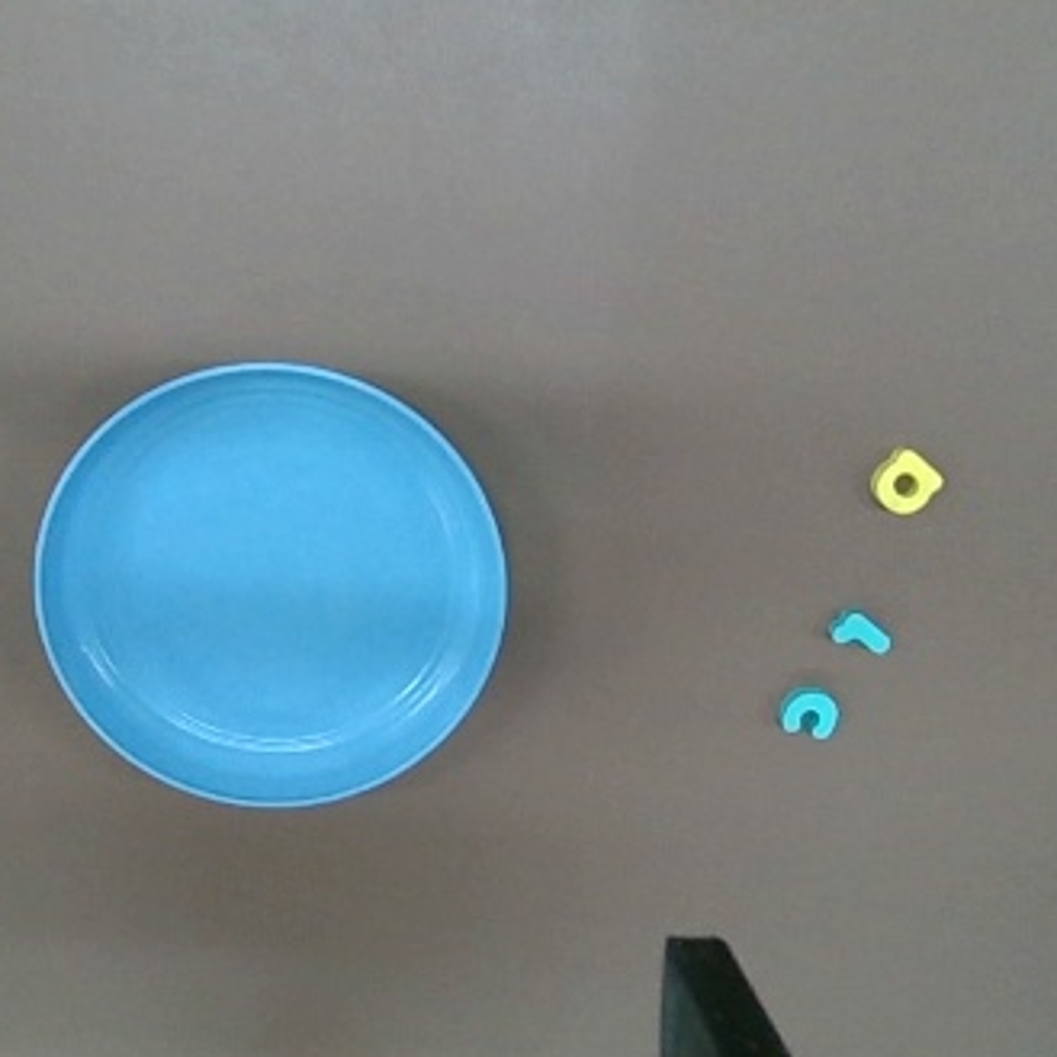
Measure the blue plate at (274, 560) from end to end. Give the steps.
Real span ≈ 19.8 cm
Opposite edges: (36, 584), (506, 584)
Span in the image = 506 - 36 = 470 px
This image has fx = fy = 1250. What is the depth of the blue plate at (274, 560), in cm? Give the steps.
Depth = focal length × real span / span in the image = 1250 × 19.8 / 470 = 52.7 cm
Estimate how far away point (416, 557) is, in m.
0.542
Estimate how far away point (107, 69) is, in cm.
49.1
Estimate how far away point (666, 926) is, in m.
0.599
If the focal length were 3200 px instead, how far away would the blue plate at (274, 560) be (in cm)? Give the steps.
Depth = focal length × real span / span in the image = 3200 × 19.8 / 470 = 134.8 cm
